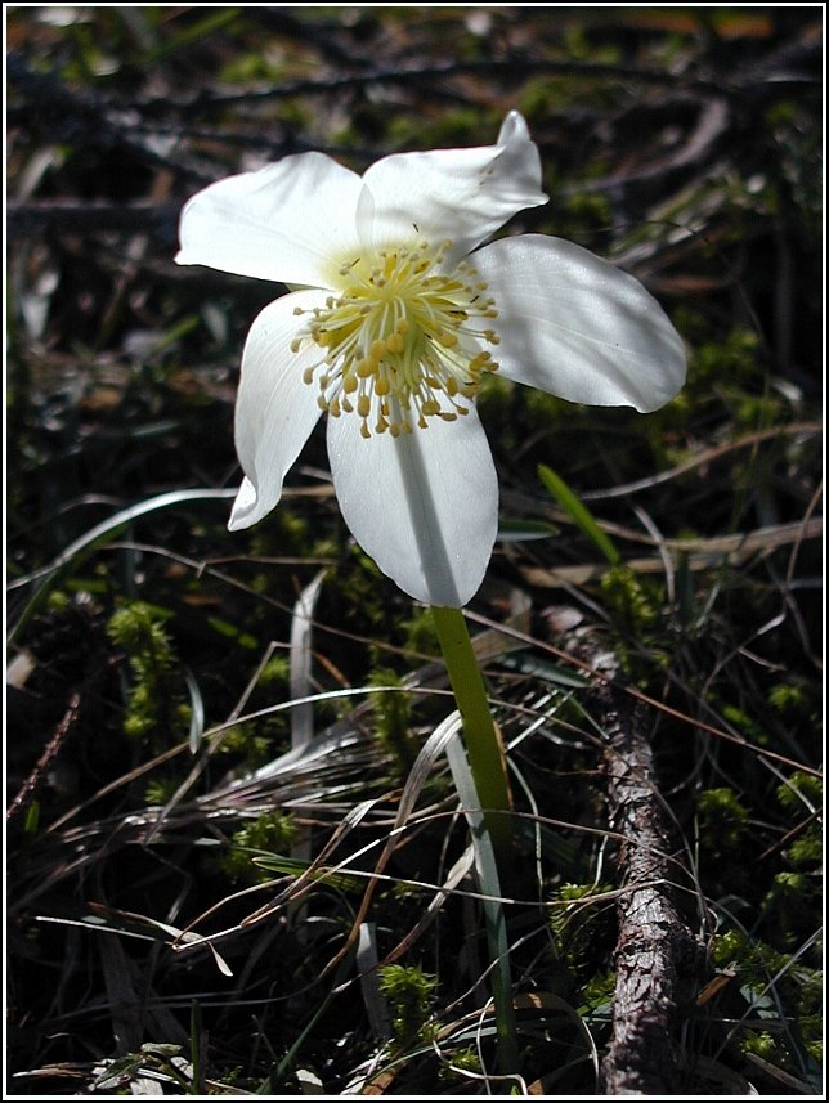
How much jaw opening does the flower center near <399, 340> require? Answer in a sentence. A grasp on the flower center near <399, 340> requires a jaw opening of about 2.5 centimeters.
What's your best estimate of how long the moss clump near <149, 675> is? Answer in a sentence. Based on the photo, the length of the moss clump near <149, 675> is estimated at 2.3 centimeters.
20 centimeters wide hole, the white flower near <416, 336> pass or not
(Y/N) Y
